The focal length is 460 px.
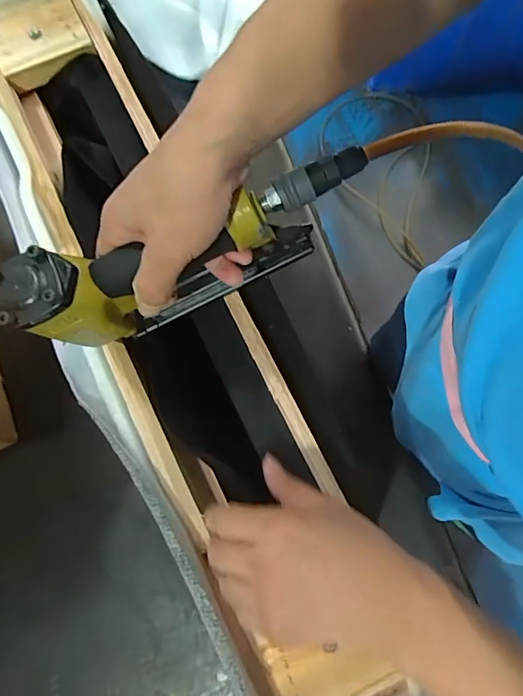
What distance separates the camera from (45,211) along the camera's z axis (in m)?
0.45

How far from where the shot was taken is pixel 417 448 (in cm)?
52.0

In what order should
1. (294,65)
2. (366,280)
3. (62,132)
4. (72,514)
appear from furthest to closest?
(366,280), (72,514), (62,132), (294,65)

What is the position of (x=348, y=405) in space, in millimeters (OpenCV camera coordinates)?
(174, 110, 870)

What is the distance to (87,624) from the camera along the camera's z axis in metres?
0.79

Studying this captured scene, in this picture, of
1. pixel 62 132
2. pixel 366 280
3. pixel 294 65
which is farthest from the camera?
pixel 366 280

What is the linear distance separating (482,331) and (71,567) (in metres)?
0.78

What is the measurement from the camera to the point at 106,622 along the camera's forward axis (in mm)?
797

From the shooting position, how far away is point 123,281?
327mm

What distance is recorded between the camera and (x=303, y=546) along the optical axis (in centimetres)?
28.2

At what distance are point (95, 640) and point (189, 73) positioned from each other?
1550 millimetres

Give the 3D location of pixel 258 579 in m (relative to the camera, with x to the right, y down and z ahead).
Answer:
(0.001, 0.141, 0.286)

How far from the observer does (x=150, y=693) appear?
76.2 cm

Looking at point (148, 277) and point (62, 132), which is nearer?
point (148, 277)

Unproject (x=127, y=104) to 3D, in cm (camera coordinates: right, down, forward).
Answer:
(-11.9, -22.8, 45.6)

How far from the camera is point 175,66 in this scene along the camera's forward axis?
154.0 cm

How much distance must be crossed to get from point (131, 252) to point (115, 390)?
0.12 m

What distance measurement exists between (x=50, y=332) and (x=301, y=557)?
21.8cm

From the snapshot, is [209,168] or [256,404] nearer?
[209,168]

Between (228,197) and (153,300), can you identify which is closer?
(228,197)

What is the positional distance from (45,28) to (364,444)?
28.70 inches

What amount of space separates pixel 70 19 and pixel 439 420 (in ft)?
1.75

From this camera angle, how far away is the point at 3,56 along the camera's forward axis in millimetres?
485
